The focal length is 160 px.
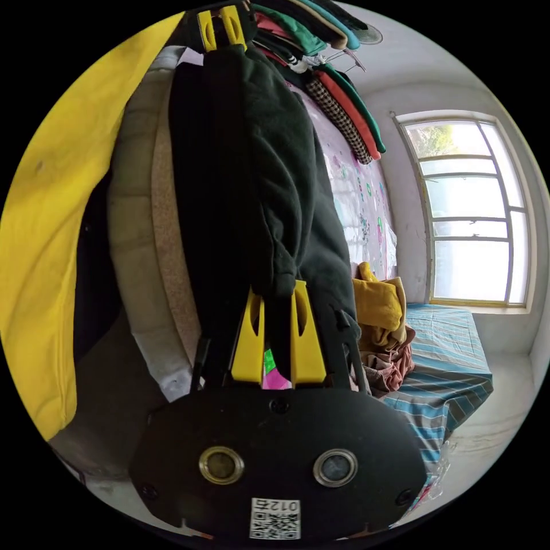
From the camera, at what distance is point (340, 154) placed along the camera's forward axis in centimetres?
52.9

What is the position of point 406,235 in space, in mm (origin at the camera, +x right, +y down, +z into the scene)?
(1681, -563, 1568)

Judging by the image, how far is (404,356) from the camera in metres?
0.73

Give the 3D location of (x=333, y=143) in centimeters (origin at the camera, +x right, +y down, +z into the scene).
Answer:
(24.6, -56.4, 49.1)

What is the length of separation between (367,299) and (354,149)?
0.82 m

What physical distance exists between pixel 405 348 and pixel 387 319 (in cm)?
50.6

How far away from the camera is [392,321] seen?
520 millimetres

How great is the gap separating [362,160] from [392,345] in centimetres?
104.7

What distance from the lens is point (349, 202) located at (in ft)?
1.81

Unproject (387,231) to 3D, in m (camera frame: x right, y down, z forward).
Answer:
(1.047, -0.441, 1.217)

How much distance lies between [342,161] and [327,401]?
2.599ft

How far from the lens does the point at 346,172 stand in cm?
56.6

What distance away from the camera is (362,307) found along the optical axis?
0.56 m

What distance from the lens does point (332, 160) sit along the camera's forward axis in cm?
45.9

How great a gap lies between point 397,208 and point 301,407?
240.3 cm

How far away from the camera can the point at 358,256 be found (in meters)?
0.61

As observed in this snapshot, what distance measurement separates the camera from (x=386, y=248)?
1172mm

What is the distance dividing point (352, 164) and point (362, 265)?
1.801 ft
